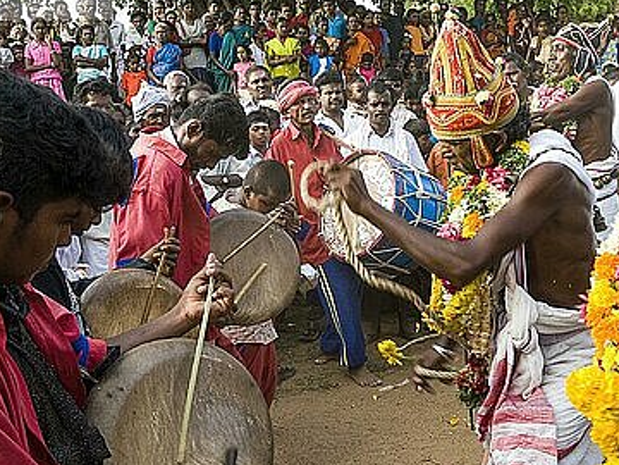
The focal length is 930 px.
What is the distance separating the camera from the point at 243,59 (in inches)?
600

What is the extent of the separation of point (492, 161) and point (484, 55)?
0.41 meters

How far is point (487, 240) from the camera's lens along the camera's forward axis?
3.12 m

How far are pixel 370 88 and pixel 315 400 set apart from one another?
322 centimetres

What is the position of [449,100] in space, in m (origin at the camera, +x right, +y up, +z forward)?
(0.54, 0.51, 3.57)

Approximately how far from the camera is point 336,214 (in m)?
4.05

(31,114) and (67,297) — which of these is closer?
(31,114)

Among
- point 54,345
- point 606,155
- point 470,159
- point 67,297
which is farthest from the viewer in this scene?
point 606,155

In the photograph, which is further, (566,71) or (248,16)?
(248,16)

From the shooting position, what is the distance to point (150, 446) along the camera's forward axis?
2272 millimetres

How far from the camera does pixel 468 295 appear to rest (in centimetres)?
353

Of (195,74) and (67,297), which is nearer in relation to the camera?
(67,297)

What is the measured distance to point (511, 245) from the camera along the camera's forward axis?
3.16 m

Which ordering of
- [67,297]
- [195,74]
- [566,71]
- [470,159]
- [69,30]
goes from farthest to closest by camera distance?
[69,30] → [195,74] → [566,71] → [67,297] → [470,159]

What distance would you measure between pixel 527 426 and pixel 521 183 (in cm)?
91

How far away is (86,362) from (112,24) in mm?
17403

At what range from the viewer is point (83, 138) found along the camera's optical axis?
5.76 ft

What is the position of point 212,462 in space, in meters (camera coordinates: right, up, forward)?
(-0.24, -0.58, 2.35)

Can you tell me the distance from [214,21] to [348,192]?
1364 centimetres

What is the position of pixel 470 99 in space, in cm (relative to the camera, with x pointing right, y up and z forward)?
(62, 51, 352)

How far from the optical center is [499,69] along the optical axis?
3.62 meters

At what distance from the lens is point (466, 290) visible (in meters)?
3.52

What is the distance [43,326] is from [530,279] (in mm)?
1909
